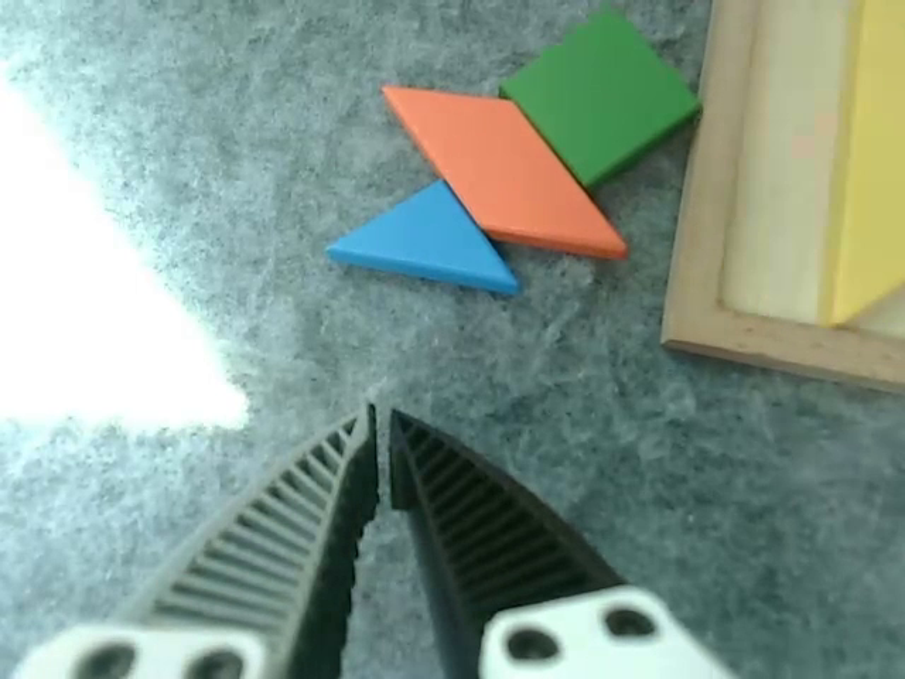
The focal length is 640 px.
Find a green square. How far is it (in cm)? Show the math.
Position in the image: (601, 92)
Edges: (544, 139), (656, 53)
Apparent span = sqrt((656 - 544)^2 + (139 - 53)^2) = 141 px
Actual span ≈ 3.2 cm
Distance = focal length * actual span / apparent span = 640 * 3.2 / 141 = 14.5 cm
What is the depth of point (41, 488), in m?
0.138
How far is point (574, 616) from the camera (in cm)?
7.3
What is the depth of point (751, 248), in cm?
14.0
